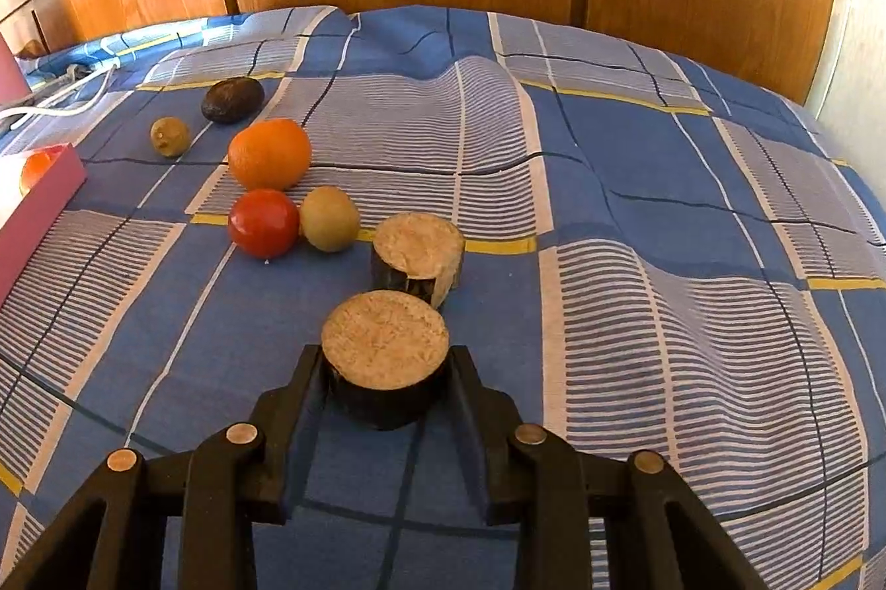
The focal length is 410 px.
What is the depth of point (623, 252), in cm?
13.9
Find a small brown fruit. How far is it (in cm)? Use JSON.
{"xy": [169, 136], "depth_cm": 22.4}
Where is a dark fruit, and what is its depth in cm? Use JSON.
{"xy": [232, 100], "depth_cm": 24.5}
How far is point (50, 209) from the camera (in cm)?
19.5
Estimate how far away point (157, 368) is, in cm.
13.1
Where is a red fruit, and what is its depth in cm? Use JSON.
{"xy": [263, 222], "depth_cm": 15.8}
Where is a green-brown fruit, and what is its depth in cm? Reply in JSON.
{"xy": [329, 219], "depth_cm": 15.7}
